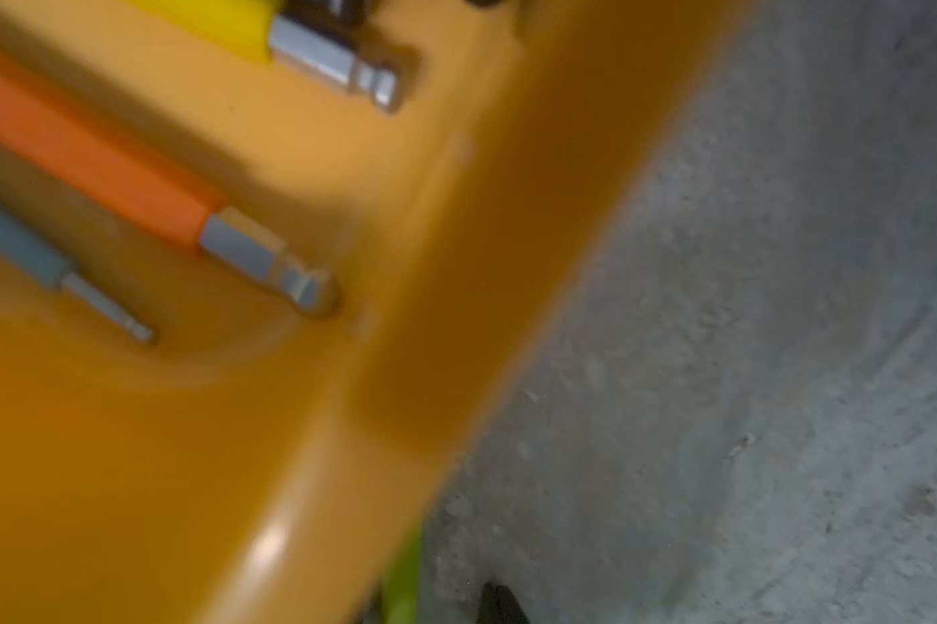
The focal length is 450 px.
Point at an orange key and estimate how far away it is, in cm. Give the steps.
Location: (74, 156)
Endpoints: (30, 160), (70, 96)
Size in the image = sqrt((70 - 30)^2 + (160 - 96)^2) = 75 px
Physical size ≈ 1.1 cm
Distance from the camera = focal length * physical size / size in the image = 450 * 1.1 / 75 = 6.6 cm
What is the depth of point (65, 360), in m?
0.08
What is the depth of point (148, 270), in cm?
7.8
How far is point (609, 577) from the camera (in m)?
0.09
